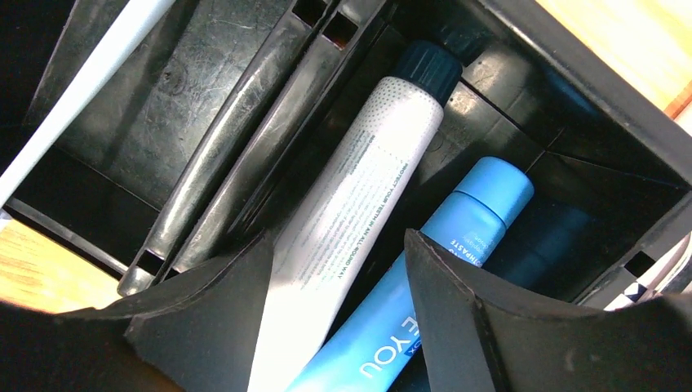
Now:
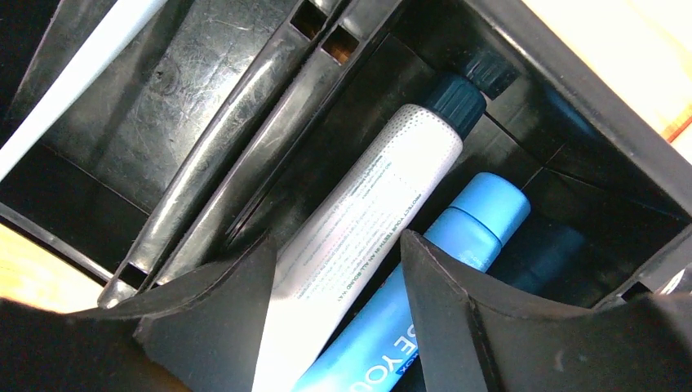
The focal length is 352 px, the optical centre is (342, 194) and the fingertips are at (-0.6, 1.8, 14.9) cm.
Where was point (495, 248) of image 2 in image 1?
[500, 230]
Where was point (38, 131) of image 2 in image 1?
[52, 135]
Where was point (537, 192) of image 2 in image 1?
[540, 174]
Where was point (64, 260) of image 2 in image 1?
[82, 256]
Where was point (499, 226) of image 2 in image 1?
[504, 208]
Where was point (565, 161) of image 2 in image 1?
[566, 142]
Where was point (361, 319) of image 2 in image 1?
[369, 305]
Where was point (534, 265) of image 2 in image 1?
[539, 246]
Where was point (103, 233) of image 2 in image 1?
[118, 229]
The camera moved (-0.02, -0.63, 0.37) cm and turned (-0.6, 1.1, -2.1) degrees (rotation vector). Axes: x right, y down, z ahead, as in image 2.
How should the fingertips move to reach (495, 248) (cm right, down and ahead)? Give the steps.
In image 1: (500, 230)
Lens distortion: small
With the camera's turn undone = (500, 230) rotated by (0.6, -1.1, 2.1) degrees = (490, 232)
Disparity in y = 232 - 248 = -16 px
Pixels from centre = 232 - 194 = 38 px
Depth = (focal length * move down - pixels from centre * move ahead) / disparity = (352 * (-0.63) - 38 * 0.37) / (-16) = (-221.76 - 14.06) / (-16) = -235.82 / (-16) = 14.7 cm
Right of the camera = (x - centre x) * depth / focal length = (495 - 342) * 14.7 / 352 = 6.4 cm
Down from the camera = (y - centre y) * depth / focal length = (248 - 194) * 14.7 / 352 = 2.3 cm
From the fingertips = (right, down, depth) - fingertips = (6.4, 2.3, 14.7) - (-0.6, 1.8, 14.9) = (7.0, 0.5, -0.2) cm
Between the fingers? no
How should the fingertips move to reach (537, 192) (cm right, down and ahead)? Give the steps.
In image 1: (540, 174)
Lens distortion: small
With the camera's turn undone = (540, 174) rotated by (0.6, -1.1, 2.1) degrees = (532, 178)
Disparity in y = 178 - 192 = -14 px
Pixels from centre = 178 - 194 = -16 px
Depth = (focal length * move down - pixels from centre * move ahead) / disparity = (352 * (-0.63) - (-16) * 0.37) / (-14) = (-221.76 - (-5.92)) / (-14) = -215.84 / (-14) = 15.4 cm
Right of the camera = (x - centre x) * depth / focal length = (537 - 342) * 15.4 / 352 = 8.5 cm
Down from the camera = (y - centre y) * depth / focal length = (192 - 194) * 15.4 / 352 = -0.1 cm
From the fingertips = (right, down, depth) - fingertips = (8.5, -0.1, 15.4) - (-0.6, 1.8, 14.9) = (9.1, -1.9, 0.5) cm
Between the fingers? no
